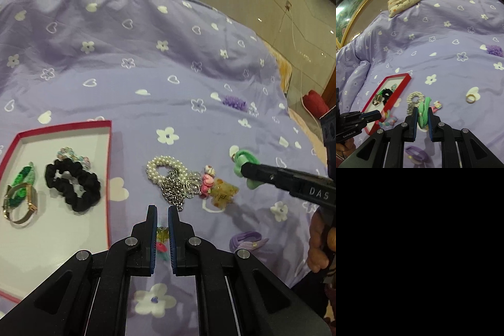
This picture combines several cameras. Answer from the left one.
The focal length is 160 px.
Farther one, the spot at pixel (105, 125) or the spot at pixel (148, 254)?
the spot at pixel (105, 125)
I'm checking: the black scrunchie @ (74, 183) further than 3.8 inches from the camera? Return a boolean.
true
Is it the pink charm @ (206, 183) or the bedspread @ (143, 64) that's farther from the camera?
the bedspread
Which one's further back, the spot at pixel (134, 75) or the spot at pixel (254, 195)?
the spot at pixel (134, 75)
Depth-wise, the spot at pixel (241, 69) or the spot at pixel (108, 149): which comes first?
the spot at pixel (108, 149)
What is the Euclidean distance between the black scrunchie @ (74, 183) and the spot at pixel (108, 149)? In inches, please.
2.8 inches
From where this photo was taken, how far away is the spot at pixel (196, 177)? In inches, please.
9.5 inches
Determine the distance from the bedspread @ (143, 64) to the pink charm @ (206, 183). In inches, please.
16.2 inches
